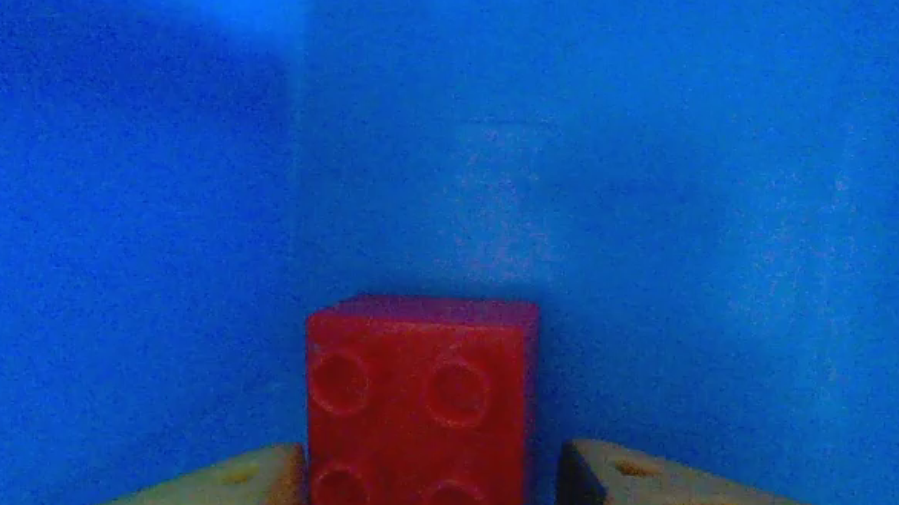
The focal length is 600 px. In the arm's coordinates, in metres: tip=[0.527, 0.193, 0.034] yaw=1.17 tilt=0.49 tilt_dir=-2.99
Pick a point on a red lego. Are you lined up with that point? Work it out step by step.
Red lego: pixel (419, 461)
Going straight down, the gripper lands at: (433, 475)
Gap right in the image ~ 0.000 m
Gap up in the image ~ 0.007 m
Image right, in the arm's axes = (cos(yaw), sin(yaw)) = (cos(1.17), sin(1.17)) = (0.390, 0.921)
Image up, in the arm's axes = (-sin(yaw), cos(yaw)) = (-0.921, 0.390)
Move = gap right * image right + gap up * image up = 0.000 * (0.390, 0.921) + 0.007 * (-0.921, 0.390) = (-0.006, 0.003) m
Target = tip + move = (0.527, 0.193) + (-0.006, 0.003) = (0.521, 0.196) m
Distance to move = sqrt((-0.006)**2 + 0.003**2) = 0.007 m
Lined up (within 0.02 m)? 0.007 < 0.02, so yes
